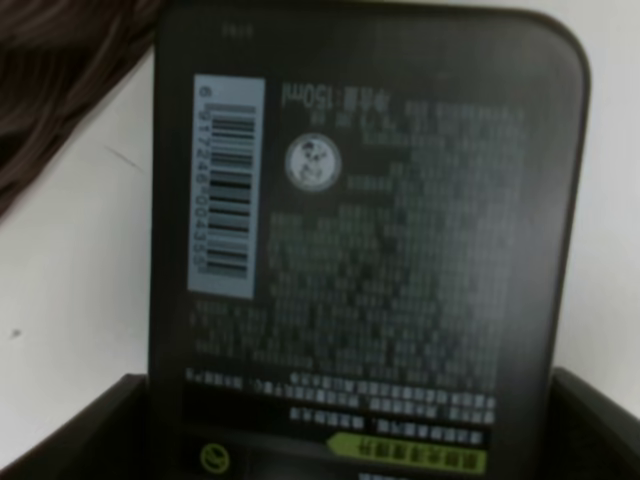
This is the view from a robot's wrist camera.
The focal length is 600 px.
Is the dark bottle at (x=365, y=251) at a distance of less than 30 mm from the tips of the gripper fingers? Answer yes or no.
no

